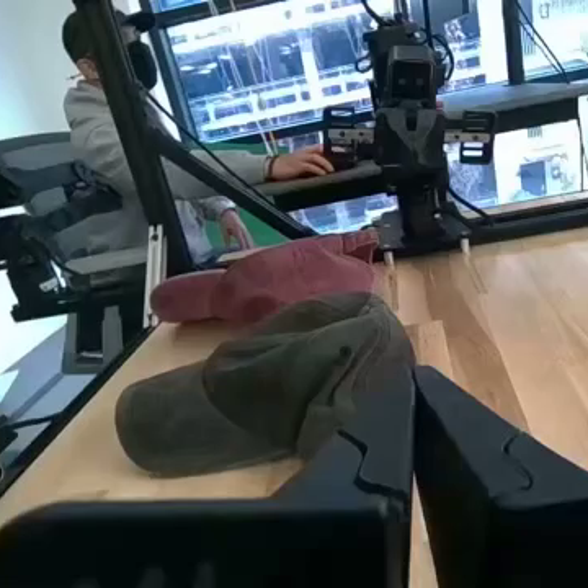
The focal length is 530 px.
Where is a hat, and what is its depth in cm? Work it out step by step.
Position in the image: (250, 407)
Endpoints: (136, 463), (402, 330)
Size in the image = √((402 - 136)² + (463 - 330)²) = 297 px
Physical size ≈ 22.5 cm
Depth = focal length · physical size / size in the image = 530 · 22.5 / 297 = 40.2 cm
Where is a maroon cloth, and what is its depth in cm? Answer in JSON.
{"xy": [316, 267], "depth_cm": 55.6}
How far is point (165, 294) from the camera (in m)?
0.617
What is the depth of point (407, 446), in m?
0.071
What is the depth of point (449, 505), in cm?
7.5
